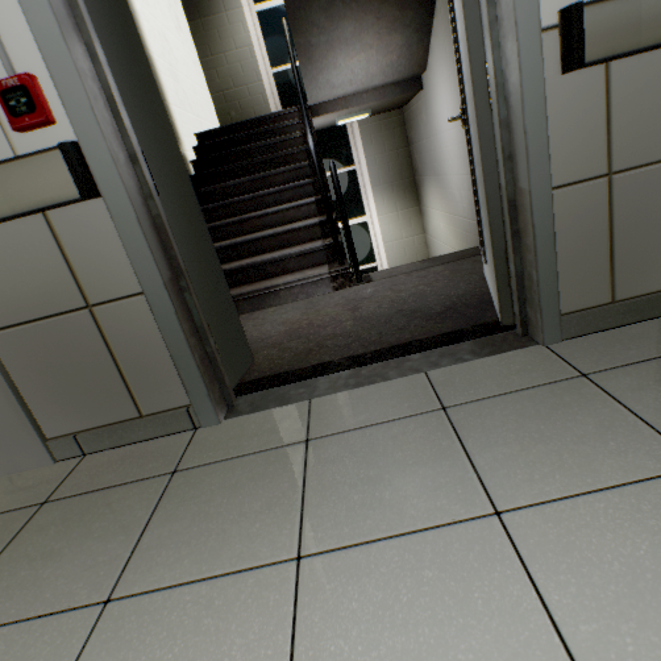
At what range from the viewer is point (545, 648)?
720 millimetres

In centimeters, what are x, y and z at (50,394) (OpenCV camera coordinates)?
(-115, 26, 178)

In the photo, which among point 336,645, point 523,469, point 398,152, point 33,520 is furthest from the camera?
point 398,152

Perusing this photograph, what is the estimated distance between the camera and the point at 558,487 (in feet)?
3.37

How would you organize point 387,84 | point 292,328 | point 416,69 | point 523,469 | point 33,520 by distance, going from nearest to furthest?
1. point 523,469
2. point 33,520
3. point 292,328
4. point 416,69
5. point 387,84

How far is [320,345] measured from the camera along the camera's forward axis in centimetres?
235

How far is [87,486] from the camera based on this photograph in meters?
1.62

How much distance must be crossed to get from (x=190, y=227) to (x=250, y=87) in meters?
6.02

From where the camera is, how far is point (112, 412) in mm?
1811

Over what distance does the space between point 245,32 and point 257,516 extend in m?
7.54

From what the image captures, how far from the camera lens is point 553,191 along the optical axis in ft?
4.98

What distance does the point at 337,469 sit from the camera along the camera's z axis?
52.1 inches

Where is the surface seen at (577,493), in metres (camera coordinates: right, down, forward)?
(0.60, 0.40, 1.00)

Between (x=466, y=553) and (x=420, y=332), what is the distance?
1.33 meters

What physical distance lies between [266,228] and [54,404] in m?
2.69

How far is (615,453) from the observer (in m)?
1.08

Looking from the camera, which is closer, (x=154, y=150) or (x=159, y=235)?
(x=159, y=235)

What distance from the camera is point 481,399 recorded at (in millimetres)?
1466

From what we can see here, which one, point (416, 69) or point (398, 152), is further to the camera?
point (398, 152)

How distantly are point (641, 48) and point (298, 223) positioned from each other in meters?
2.89

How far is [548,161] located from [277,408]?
55.3 inches

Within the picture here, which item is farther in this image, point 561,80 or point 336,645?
point 561,80

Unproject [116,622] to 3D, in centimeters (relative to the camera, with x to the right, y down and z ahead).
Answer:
(-51, 69, 102)
